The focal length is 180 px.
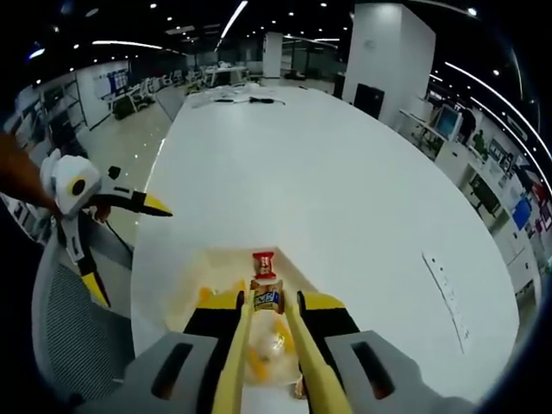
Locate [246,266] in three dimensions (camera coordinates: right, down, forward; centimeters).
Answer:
(-4.2, 8.8, 27.3)

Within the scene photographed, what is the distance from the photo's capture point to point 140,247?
0.279 metres

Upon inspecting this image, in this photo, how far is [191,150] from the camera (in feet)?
1.691

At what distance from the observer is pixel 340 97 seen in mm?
2662

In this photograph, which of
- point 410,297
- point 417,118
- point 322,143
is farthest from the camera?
point 417,118

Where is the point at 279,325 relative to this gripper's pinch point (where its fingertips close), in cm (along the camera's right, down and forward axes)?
(-0.2, 9.4, 7.4)

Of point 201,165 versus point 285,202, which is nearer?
point 285,202

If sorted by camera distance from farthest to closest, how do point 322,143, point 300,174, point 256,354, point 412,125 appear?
point 412,125, point 322,143, point 300,174, point 256,354

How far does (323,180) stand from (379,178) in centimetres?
19.8

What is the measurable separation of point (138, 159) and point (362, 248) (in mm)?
2903

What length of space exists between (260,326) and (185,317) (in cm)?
10.7

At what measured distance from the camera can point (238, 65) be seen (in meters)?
4.149

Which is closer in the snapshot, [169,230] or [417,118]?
[169,230]

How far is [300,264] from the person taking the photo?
287 millimetres

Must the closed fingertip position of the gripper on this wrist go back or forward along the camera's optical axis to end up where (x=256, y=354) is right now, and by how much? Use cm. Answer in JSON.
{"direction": "forward", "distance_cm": 4.4}

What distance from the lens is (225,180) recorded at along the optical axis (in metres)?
0.419

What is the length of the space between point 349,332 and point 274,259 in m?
0.216

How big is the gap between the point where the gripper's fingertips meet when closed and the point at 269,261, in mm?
138

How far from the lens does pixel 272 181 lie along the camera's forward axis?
42.5cm

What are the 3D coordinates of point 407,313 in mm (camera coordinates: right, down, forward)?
(237, 183, 216)

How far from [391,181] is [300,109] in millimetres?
643

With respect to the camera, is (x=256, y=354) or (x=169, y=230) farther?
(x=169, y=230)

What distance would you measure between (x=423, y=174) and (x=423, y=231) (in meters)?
0.357

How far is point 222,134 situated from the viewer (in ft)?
1.944

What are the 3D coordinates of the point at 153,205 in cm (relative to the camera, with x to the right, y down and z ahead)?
(-17.6, -0.6, 22.9)

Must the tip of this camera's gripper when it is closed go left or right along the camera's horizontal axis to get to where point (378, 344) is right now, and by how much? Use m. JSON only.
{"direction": "right", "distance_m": 0.026}

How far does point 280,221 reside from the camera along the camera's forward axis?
346mm
